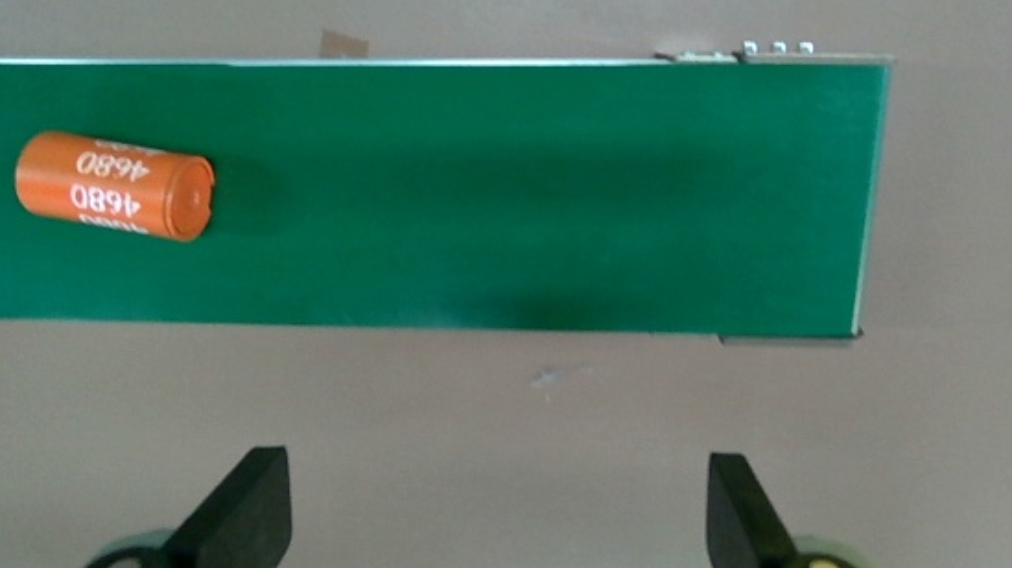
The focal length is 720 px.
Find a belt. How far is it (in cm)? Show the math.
Position in the image: (511, 190)
Edge pixels: (423, 61), (423, 327)
Span in the image = 327 - 61 = 266 px
Real span ≈ 14.7 cm
Depth = focal length × real span / span in the image = 720 × 14.7 / 266 = 39.8 cm
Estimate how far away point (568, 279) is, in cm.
39.4
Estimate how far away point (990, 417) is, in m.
0.482
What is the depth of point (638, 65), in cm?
36.4
